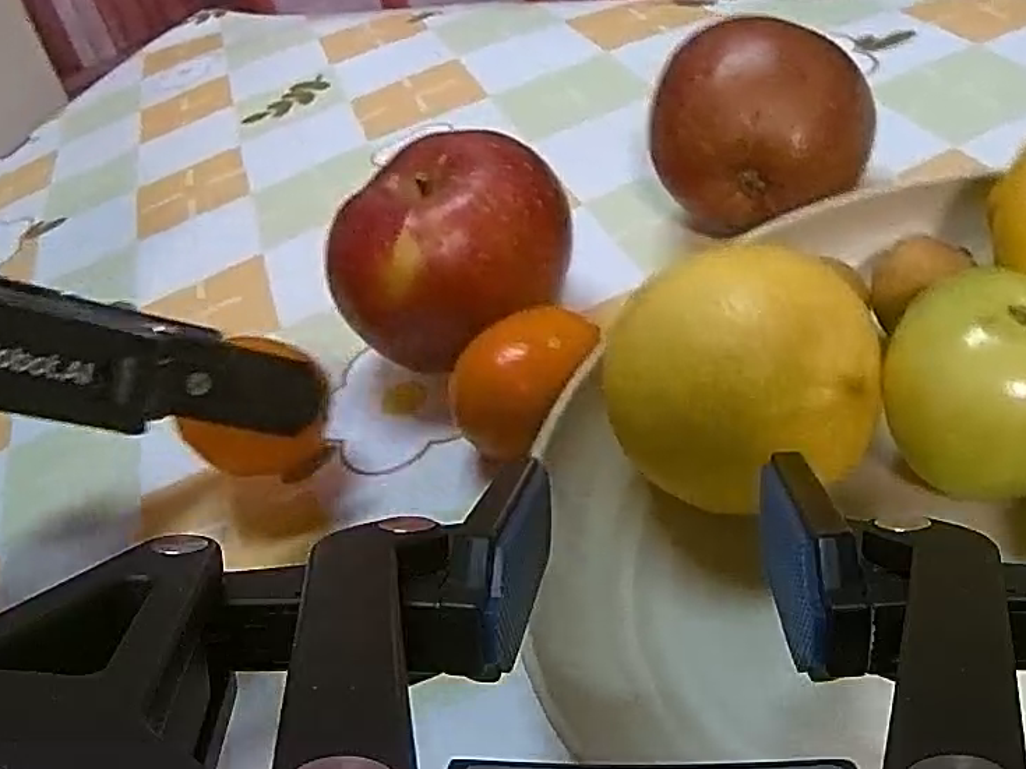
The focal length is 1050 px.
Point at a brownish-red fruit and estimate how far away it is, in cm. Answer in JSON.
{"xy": [765, 117], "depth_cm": 27.9}
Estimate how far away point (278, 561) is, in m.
0.24
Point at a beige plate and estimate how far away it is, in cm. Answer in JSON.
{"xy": [656, 646], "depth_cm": 19.6}
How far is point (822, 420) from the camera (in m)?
0.19
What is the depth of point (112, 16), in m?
0.80
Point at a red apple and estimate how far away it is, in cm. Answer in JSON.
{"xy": [455, 236], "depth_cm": 25.7}
